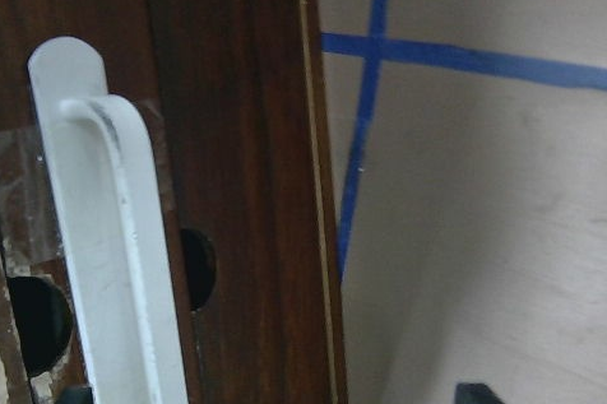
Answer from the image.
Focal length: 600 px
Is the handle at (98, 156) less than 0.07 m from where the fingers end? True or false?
false
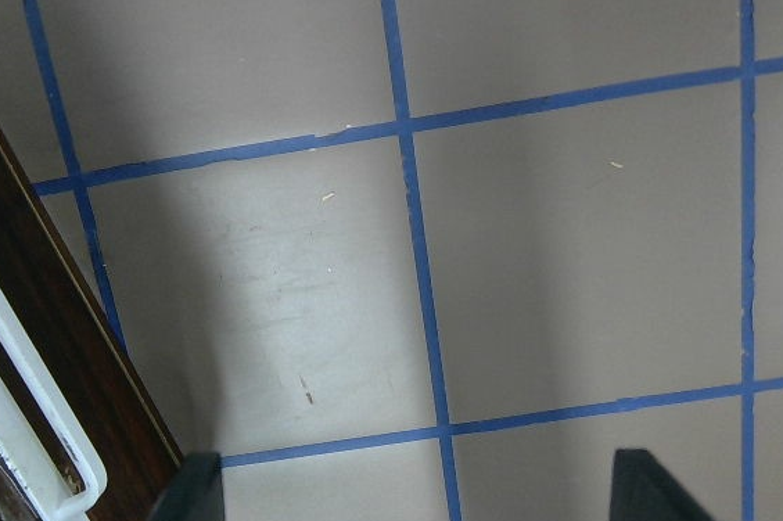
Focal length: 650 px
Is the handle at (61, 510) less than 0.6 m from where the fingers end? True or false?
true
